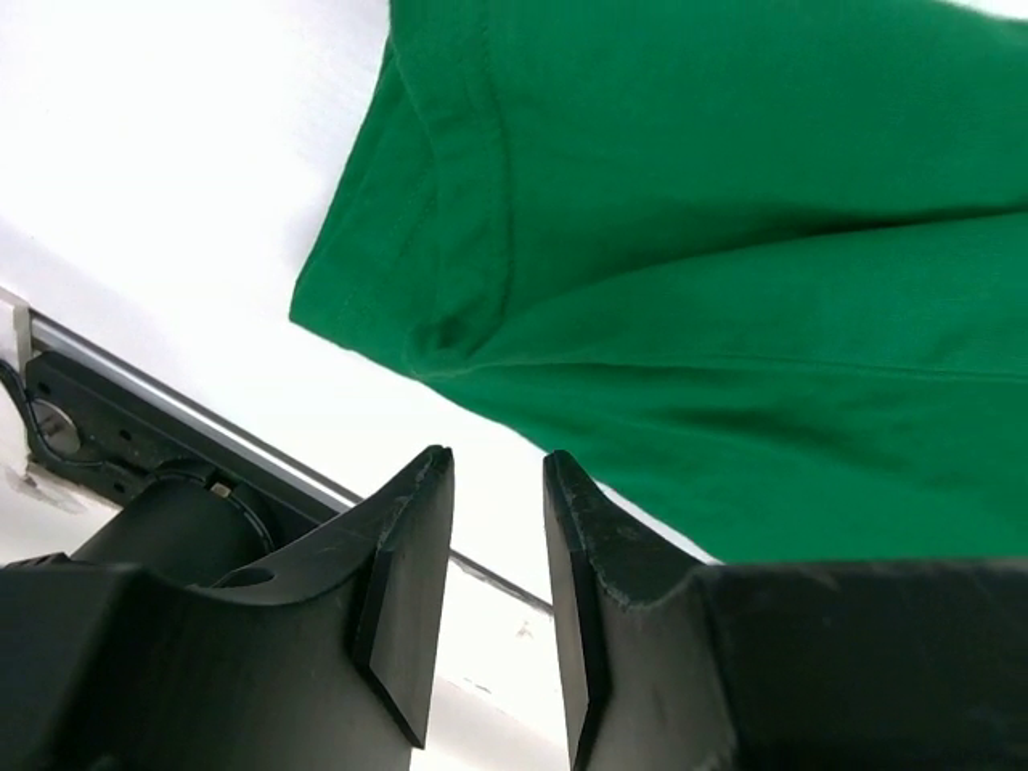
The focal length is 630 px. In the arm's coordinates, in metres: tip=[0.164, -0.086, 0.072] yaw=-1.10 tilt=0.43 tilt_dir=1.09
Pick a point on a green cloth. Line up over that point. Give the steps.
Green cloth: at (704, 244)
Going straight down, the gripper lands at: (540, 368)
Offset right in the picture ≈ 0.043 m
Offset up in the picture ≈ 0.040 m
Picture right, in the arm's axes = (cos(yaw), sin(yaw)) = (cos(-1.10), sin(-1.10)) = (0.454, -0.891)
Picture up, in the arm's axes = (-sin(yaw), cos(yaw)) = (0.891, 0.454)
Move = offset right · picture right + offset up · picture up = 0.043 · (0.454, -0.891) + 0.040 · (0.891, 0.454) = (0.055, -0.020) m
Target = tip + move = (0.164, -0.086) + (0.055, -0.020) = (0.219, -0.106) m
Length of the move = √(0.055² + (-0.020)²) = 0.059 m
Lined up already (within 0.02 m)? 0.059 ≥ 0.02, so no
